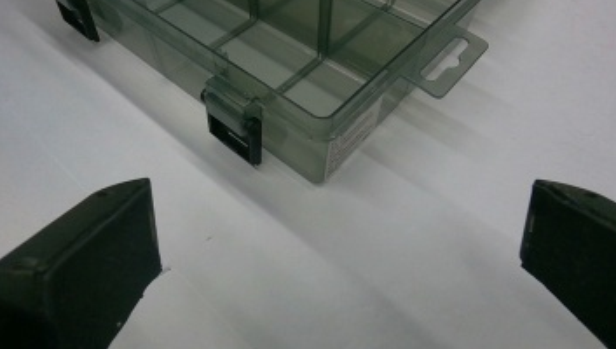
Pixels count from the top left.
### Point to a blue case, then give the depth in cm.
The camera can't see the blue case from here.

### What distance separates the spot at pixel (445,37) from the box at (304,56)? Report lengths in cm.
~7.2 cm

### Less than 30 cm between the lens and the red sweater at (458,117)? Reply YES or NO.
I can't spot any red sweater.

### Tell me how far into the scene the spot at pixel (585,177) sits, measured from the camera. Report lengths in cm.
~16.0 cm

